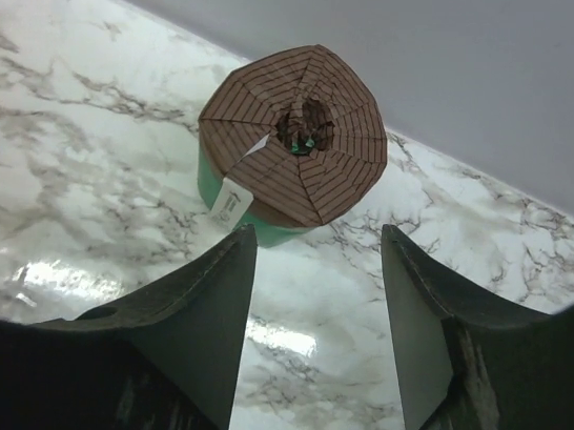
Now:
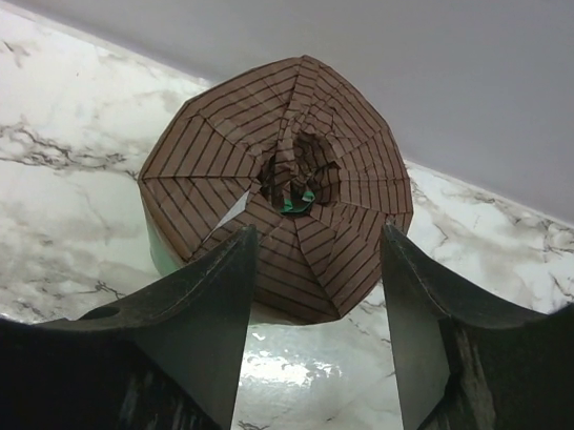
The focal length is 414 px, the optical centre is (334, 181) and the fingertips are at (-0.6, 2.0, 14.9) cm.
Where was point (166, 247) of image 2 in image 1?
[212, 166]
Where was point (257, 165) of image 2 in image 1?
[276, 118]
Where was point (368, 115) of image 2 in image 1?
[360, 90]
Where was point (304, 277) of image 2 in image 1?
[301, 195]
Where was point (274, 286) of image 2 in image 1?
[280, 197]
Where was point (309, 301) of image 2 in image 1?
[302, 211]
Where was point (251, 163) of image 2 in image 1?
[272, 116]
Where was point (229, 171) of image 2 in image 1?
[257, 120]
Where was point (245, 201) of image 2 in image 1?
[266, 140]
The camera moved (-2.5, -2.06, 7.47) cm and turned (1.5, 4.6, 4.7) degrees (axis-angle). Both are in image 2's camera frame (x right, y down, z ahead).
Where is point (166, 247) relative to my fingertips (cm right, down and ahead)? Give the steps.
Same point in image 1: (212, 166)
Lens distortion: small
Corrected for the turn = (212, 166) rotated by (-1.5, -4.6, -4.7) degrees = (175, 188)
Shift in y = 188 − 247 = -59 px
Pixels from centre = 188 − 181 = 7 px
Depth = (focal length × move down − pixels from centre × move ahead) ÷ shift = (414 × (-2.06) − 7 × 7.47) ÷ (-59) = (-852.84 − 52.29) ÷ (-59) = -905.13 ÷ (-59) = 15.3 cm
Right of the camera = (x − centre x) × depth ÷ focal length = (166 − 334) × 15.3 ÷ 414 = -6.2 cm
Down from the camera = (y − centre y) × depth ÷ focal length = (247 − 181) × 15.3 ÷ 414 = 2.4 cm
From the fingertips = (right, down, depth) − fingertips = (-6.2, 2.4, 15.3) − (-0.6, 2.0, 14.9) = (-5.6, 0.4, 0.4) cm
Is that point where the fingertips would close? no
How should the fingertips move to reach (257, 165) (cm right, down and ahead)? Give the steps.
Same point in image 1: (276, 118)
Lens distortion: small
Corrected for the turn = (276, 118) rotated by (-1.5, -4.6, -4.7) degrees = (237, 135)
Shift in y = 135 − 165 = -30 px
Pixels from centre = 135 − 181 = -46 px
Depth = (focal length × move down − pixels from centre × move ahead) ÷ shift = (414 × (-2.06) − (-46) × 7.47) ÷ (-30) = (-852.84 − (-343.62)) ÷ (-30) = -509.22 ÷ (-30) = 17.0 cm
Right of the camera = (x − centre x) × depth ÷ focal length = (257 − 334) × 17.0 ÷ 414 = -3.2 cm
Down from the camera = (y − centre y) × depth ÷ focal length = (165 − 181) × 17.0 ÷ 414 = -0.7 cm
From the fingertips = (right, down, depth) − fingertips = (-3.2, -0.7, 17.0) − (-0.6, 2.0, 14.9) = (-2.6, -2.7, 2.1) cm
Is that point where the fingertips would close? no
